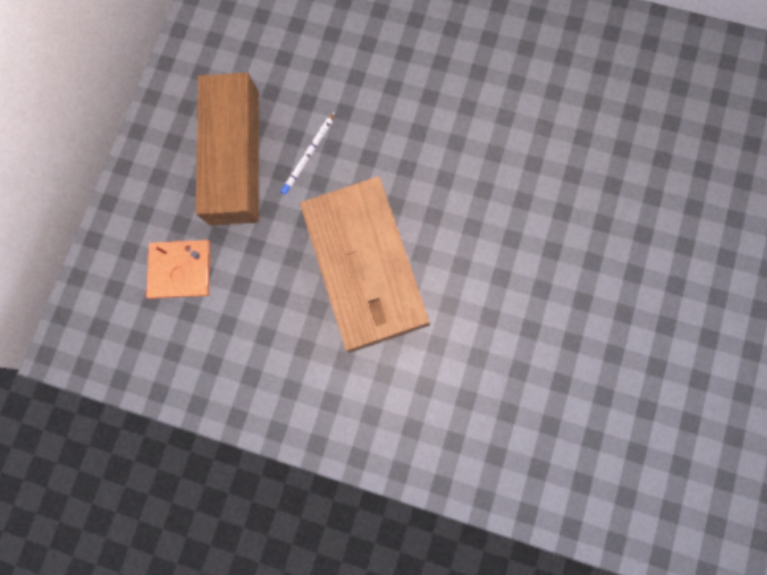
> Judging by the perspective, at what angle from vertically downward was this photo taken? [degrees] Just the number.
11
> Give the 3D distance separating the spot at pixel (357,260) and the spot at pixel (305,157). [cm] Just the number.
18.0
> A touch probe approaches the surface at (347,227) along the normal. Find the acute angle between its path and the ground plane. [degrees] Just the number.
90
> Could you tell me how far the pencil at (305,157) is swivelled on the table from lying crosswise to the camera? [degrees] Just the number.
59
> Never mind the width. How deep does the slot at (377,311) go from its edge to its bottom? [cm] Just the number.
1.6
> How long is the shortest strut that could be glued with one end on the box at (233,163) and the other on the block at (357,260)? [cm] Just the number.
6.6
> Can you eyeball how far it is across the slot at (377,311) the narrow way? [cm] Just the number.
1.6
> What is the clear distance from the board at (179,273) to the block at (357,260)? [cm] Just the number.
14.2
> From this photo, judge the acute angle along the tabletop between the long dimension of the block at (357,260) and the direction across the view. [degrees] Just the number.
72
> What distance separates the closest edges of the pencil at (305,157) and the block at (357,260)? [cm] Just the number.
3.5
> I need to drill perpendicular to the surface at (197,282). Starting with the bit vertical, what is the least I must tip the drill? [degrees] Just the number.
0
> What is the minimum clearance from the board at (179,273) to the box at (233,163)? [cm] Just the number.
2.3
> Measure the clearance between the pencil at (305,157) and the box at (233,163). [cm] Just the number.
3.2
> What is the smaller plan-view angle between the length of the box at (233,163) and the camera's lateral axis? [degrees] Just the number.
88
